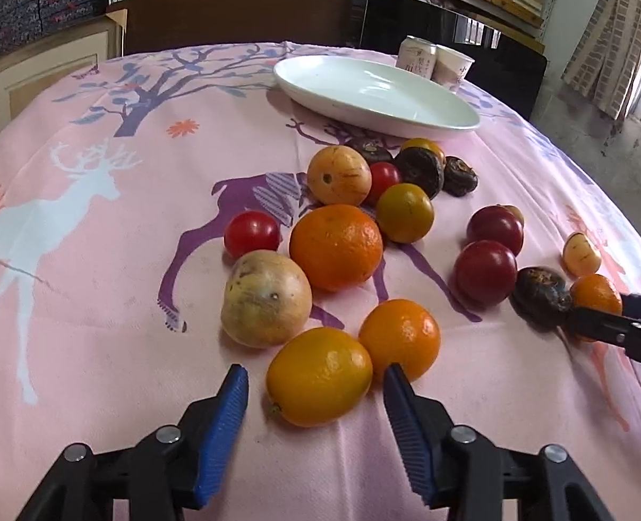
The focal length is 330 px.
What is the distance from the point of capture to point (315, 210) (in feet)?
0.538

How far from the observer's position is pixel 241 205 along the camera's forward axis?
20.7 centimetres

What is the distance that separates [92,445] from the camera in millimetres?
92

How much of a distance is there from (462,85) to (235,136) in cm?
53.9

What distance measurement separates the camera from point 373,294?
174 mm

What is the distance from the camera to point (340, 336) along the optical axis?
120 millimetres

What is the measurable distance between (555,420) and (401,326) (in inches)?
4.50

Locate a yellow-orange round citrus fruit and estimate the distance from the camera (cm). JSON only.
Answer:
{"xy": [317, 377], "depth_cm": 10.7}

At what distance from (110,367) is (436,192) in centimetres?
22.9

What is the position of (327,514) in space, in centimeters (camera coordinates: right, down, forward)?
(0.3, 9.4, 9.5)

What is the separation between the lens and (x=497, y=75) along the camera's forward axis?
1.163 meters

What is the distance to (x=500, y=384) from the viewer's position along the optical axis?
144 millimetres

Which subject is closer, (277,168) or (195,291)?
(195,291)

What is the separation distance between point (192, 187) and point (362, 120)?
164 mm

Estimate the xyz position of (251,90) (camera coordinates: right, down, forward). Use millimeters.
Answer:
(-82, -210, 356)

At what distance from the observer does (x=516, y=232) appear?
18.8cm

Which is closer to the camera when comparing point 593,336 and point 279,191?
point 593,336
